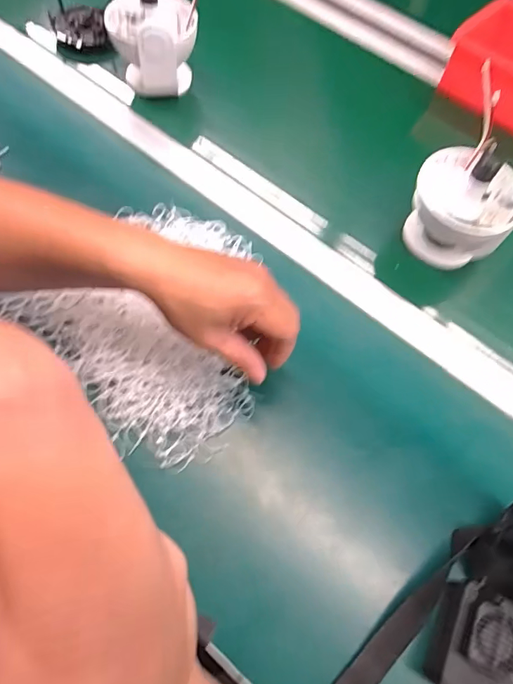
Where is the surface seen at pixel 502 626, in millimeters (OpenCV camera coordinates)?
(181, 210, 283)

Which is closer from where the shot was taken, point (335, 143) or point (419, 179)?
point (419, 179)

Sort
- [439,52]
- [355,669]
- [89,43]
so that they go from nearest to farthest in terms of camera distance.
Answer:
[355,669] < [89,43] < [439,52]

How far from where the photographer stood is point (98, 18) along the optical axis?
63.9cm

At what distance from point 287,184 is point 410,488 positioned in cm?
71.3

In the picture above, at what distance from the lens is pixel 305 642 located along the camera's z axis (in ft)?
1.15

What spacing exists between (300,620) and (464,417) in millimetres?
253

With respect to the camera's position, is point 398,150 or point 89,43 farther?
point 398,150

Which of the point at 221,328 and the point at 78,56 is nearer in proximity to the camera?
the point at 221,328

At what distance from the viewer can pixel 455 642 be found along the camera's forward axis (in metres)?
0.29

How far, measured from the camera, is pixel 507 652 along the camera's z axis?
275 mm

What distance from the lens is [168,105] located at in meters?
0.63

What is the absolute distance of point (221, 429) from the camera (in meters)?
0.38

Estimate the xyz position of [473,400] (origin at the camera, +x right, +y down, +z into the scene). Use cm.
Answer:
(22.1, 6.1, 40.9)

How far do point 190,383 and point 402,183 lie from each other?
653mm

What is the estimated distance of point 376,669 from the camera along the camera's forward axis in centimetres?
28.9

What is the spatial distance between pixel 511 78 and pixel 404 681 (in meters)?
0.72

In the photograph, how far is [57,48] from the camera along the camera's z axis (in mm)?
656

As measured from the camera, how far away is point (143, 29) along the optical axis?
0.53 meters

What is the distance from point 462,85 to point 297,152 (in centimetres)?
31.2

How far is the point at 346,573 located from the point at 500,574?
13.3cm

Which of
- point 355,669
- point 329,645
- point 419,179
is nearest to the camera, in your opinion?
point 355,669

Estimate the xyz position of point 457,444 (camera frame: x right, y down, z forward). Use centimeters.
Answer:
(19.9, 10.2, 39.4)
